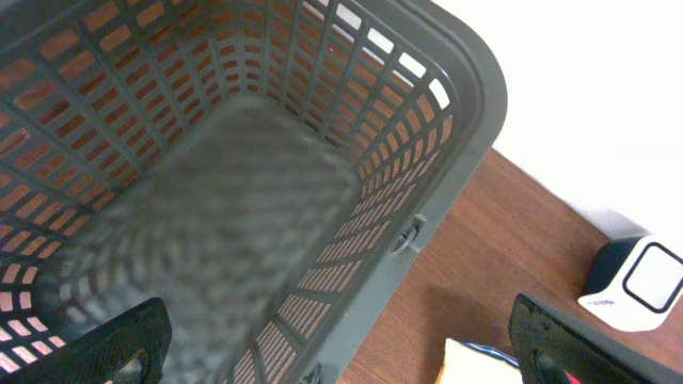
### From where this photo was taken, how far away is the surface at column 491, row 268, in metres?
Looks like 0.522 m.

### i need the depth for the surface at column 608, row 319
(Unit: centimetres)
51.7 cm, roughly.

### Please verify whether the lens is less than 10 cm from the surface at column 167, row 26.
no

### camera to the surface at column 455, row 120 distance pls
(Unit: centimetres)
The camera is 28.3 cm from the surface at column 455, row 120.

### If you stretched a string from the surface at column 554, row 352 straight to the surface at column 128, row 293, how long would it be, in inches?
Around 17.1 in.

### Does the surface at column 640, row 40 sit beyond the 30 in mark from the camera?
no

